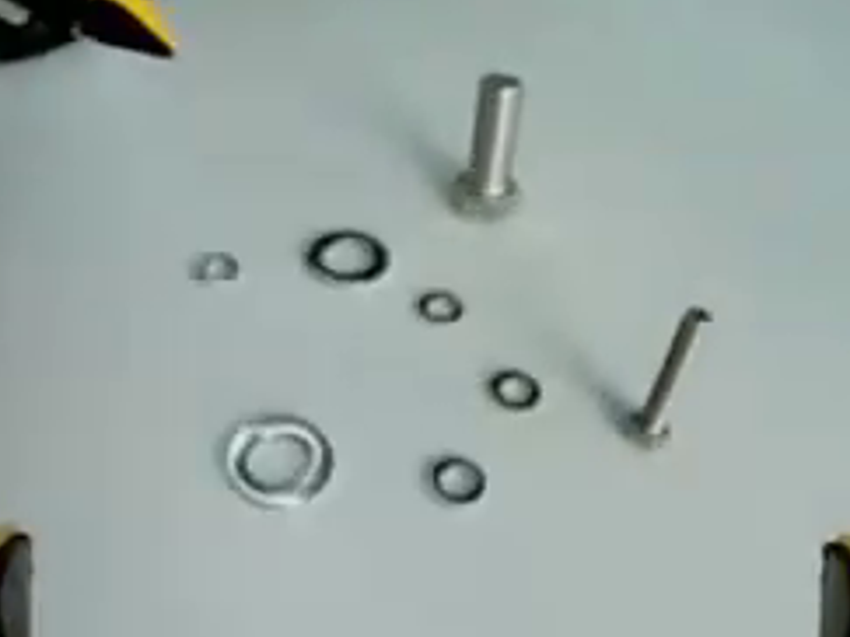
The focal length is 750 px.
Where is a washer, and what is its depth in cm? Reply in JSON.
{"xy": [274, 456], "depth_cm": 19.8}
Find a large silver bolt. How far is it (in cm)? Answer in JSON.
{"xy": [484, 194], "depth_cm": 26.8}
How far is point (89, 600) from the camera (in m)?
0.166
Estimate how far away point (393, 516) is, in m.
0.187
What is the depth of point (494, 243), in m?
0.253
